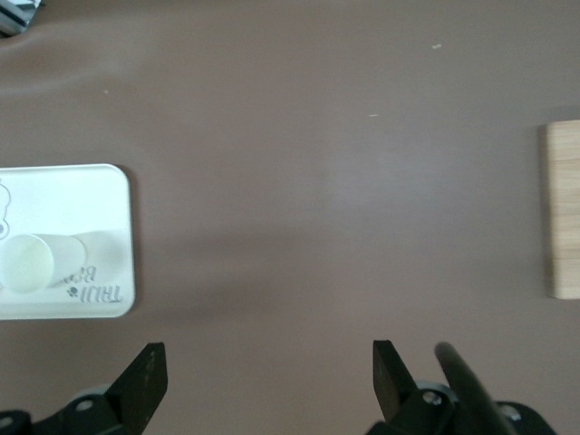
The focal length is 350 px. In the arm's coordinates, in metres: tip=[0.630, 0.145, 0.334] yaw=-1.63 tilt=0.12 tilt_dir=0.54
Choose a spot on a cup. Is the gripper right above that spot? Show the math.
Cup: pixel (34, 260)
Going straight down, the gripper lands at: (297, 256)
Gap right in the picture ≈ -0.344 m
Gap up in the picture ≈ 0.002 m
Picture right, in the arm's axes = (cos(yaw), sin(yaw)) = (cos(-1.63), sin(-1.63)) = (-0.059, -0.998)
Picture up, in the arm's axes = (-sin(yaw), cos(yaw)) = (0.998, -0.059)
Move = gap right * picture right + gap up * picture up = -0.344 * (-0.059, -0.998) + 0.002 * (0.998, -0.059) = (0.022, 0.343) m
New position = tip + move = (0.630, 0.145) + (0.022, 0.343) = (0.652, 0.488) m
Distance to move = sqrt(0.022^2 + 0.343^2) = 0.344 m
Lined up (within 0.02 m)? 0.344 >= 0.02, so no
